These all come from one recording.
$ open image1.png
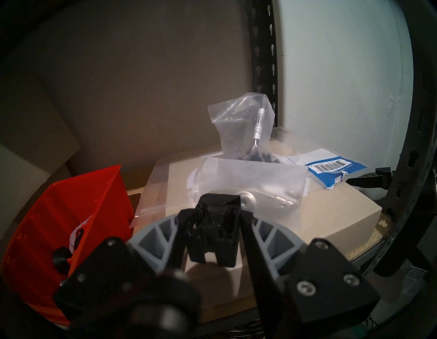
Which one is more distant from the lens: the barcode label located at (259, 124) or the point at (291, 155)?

point at (291, 155)

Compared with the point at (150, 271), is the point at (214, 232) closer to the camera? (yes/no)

no

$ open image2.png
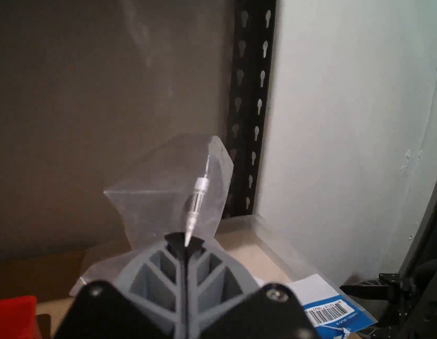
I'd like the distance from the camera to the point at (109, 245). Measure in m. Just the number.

0.305

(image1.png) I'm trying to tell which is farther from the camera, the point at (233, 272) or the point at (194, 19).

point at (194, 19)

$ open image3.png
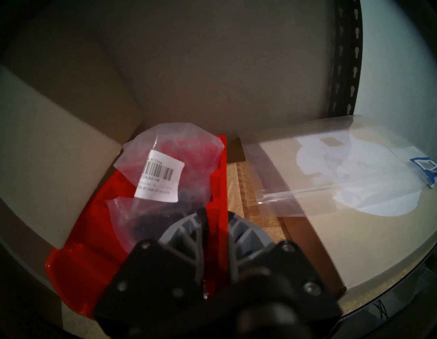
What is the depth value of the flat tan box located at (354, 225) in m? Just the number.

0.102

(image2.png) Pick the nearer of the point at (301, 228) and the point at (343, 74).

point at (343, 74)

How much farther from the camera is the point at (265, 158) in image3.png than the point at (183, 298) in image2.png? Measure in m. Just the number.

0.104

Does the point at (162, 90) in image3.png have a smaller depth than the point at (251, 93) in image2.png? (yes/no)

yes

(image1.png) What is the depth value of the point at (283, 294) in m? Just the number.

0.051

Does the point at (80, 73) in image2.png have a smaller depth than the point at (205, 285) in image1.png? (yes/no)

no

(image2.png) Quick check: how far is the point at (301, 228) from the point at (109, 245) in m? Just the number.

0.418

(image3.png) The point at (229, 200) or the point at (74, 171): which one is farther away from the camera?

point at (229, 200)

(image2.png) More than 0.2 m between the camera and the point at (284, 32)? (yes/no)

yes

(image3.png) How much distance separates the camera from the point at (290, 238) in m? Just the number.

0.147

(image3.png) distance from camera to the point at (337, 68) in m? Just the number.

0.281

